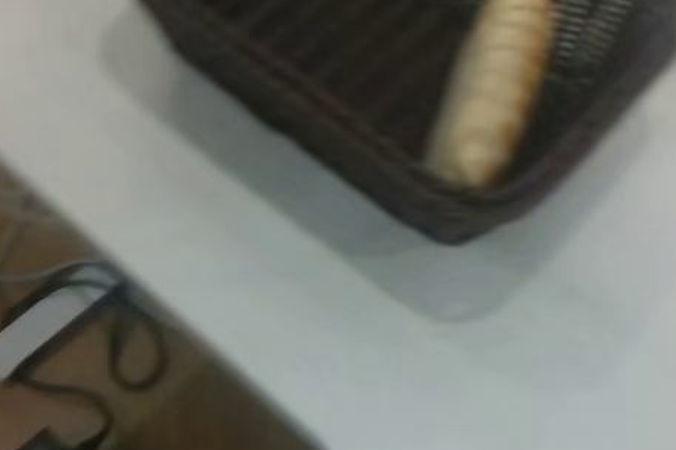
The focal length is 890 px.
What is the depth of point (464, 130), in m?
0.43
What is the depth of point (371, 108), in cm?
51.8
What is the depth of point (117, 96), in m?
0.53
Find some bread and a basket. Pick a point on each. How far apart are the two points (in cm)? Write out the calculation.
Bread: at (498, 75), depth ≈ 44.1 cm
Basket: at (360, 149), depth ≈ 40.0 cm
Difference across the image ≈ 8.2 cm
Depth difference = 44.1 - 40.0 = 4.1 cm
Distance = √(difference across the image² + depth difference²) = √(8.2² + 4.1²) = 9.2 cm
